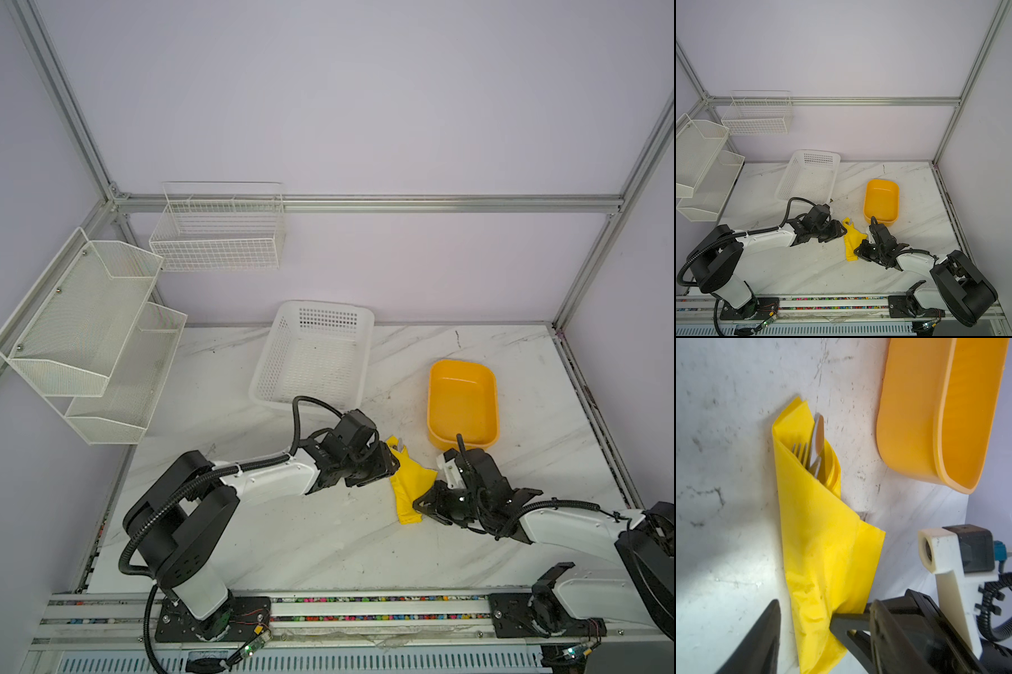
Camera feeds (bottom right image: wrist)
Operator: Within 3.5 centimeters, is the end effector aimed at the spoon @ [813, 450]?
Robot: no
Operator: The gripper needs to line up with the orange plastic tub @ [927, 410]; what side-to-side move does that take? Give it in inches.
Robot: right by 3.0 inches
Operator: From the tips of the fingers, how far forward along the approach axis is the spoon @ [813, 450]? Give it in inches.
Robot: 3.0 inches
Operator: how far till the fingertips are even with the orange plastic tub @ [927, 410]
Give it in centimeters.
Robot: 9.2 centimeters
